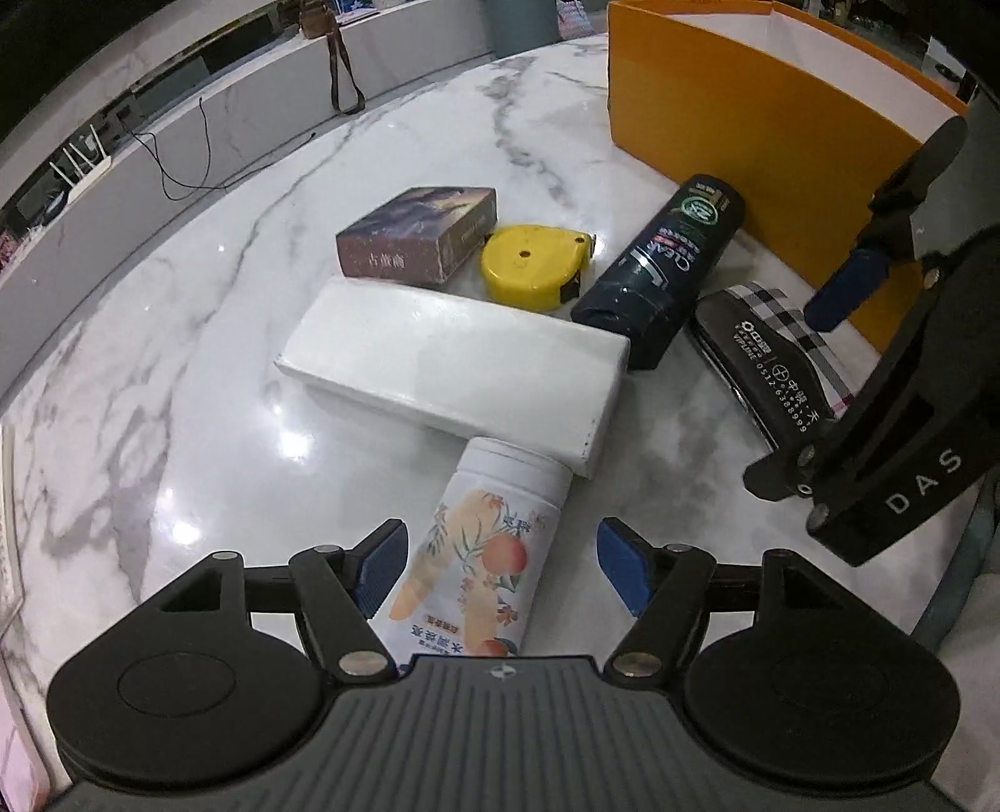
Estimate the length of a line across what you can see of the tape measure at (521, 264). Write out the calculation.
Real size ≈ 5.1 cm
Edges: (480, 257), (579, 275)
Size in pixels = √((579 − 480)² + (275 − 257)²) = 101 px
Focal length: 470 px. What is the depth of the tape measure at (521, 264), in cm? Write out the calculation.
Depth = focal length × real size ÷ size in pixels = 470 × 5.1 ÷ 101 = 23.7 cm
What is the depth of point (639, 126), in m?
0.264
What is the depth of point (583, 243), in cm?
22.5
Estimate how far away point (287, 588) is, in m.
0.083
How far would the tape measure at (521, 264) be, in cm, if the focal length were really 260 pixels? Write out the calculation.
Depth = focal length × real size ÷ size in pixels = 260 × 5.1 ÷ 101 = 13.1 cm
